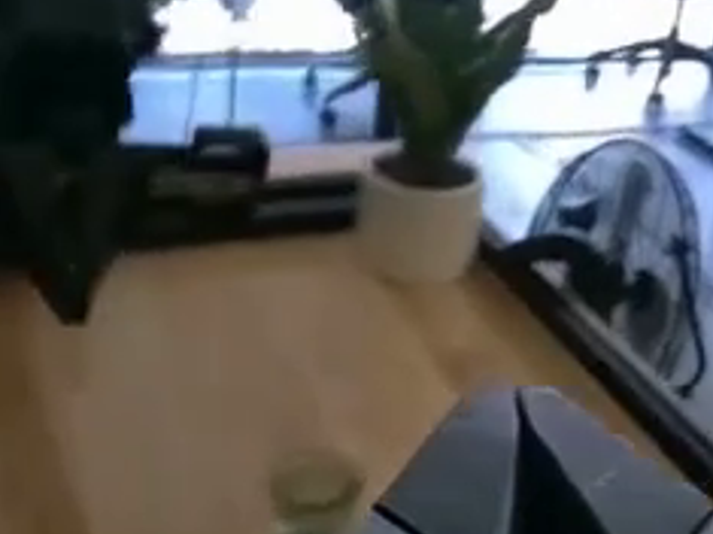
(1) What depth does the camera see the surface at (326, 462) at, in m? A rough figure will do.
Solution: 0.40
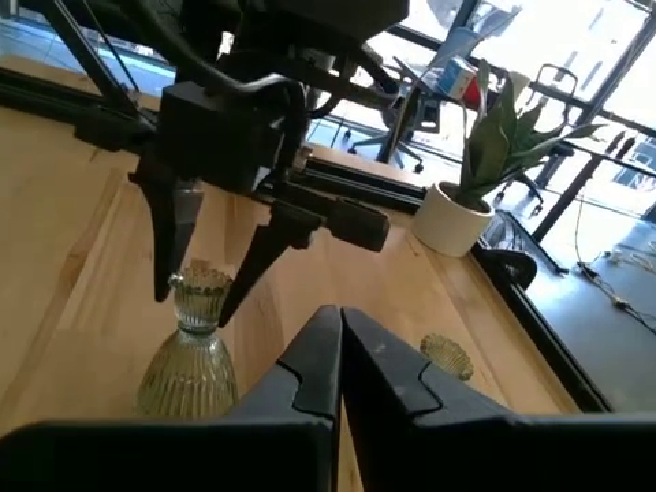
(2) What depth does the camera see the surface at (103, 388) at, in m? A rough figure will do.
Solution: 0.28
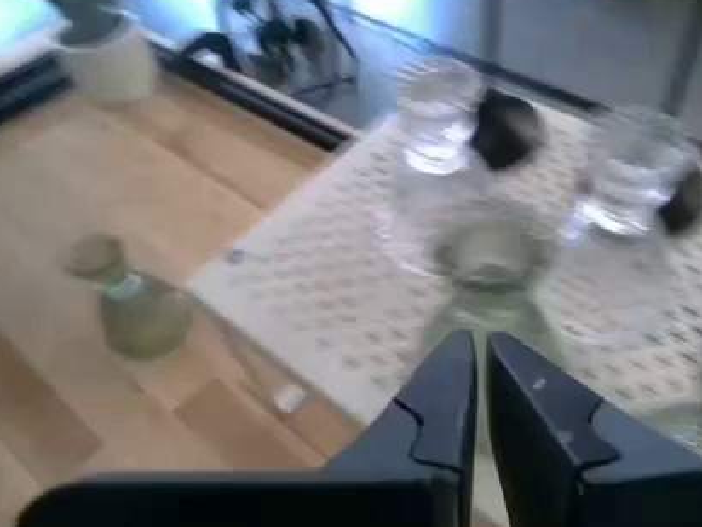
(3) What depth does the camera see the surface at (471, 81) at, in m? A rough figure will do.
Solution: 0.22
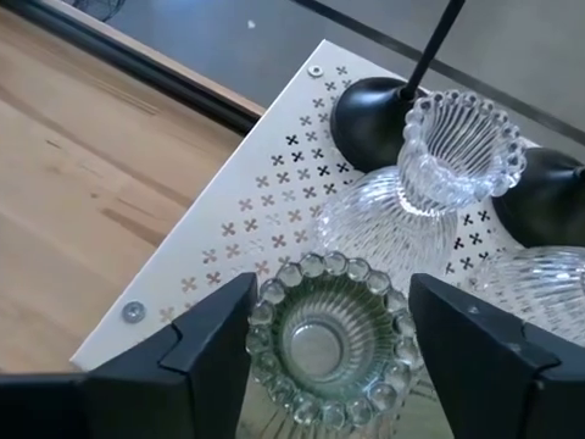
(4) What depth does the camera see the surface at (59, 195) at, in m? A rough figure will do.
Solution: 0.36
